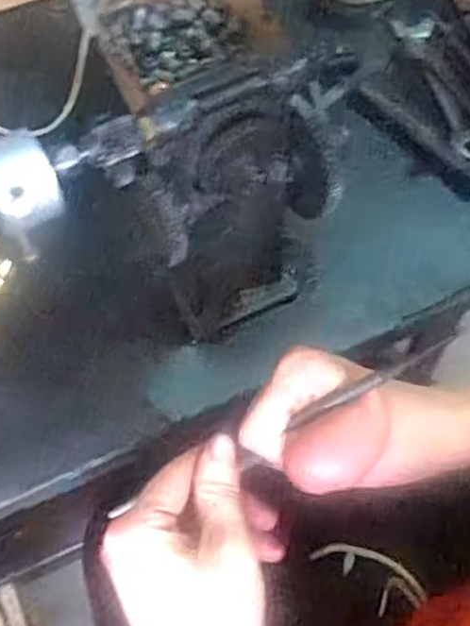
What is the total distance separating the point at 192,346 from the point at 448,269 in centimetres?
20.1

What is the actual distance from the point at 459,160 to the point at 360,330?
0.600ft

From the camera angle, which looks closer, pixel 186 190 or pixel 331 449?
pixel 331 449

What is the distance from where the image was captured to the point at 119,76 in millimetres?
622

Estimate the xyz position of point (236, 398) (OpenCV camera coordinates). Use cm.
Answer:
(0.0, 5.6, 49.5)

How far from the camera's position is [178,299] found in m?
0.51

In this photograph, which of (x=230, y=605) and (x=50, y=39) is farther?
(x=50, y=39)

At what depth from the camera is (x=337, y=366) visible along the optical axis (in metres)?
0.36

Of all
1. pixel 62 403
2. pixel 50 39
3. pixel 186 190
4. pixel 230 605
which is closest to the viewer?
pixel 230 605

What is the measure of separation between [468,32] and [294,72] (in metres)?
0.37

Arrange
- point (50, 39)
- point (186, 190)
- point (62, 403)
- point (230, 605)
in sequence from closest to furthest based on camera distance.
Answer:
point (230, 605) < point (186, 190) < point (62, 403) < point (50, 39)

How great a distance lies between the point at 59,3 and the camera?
67.1cm

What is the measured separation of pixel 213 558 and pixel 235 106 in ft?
0.77

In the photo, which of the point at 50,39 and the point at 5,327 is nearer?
the point at 5,327

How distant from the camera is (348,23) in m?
0.69

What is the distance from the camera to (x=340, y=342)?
0.53 metres

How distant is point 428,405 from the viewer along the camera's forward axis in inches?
13.97

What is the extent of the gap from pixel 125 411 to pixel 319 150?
0.20m

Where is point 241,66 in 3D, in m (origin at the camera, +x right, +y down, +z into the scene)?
(0.003, -0.135, 0.409)

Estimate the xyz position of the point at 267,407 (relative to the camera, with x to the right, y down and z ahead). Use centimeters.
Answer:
(1.4, 4.4, 35.5)

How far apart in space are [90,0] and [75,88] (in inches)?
3.11

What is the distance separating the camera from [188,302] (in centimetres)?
51.5

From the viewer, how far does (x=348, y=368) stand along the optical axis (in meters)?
0.35
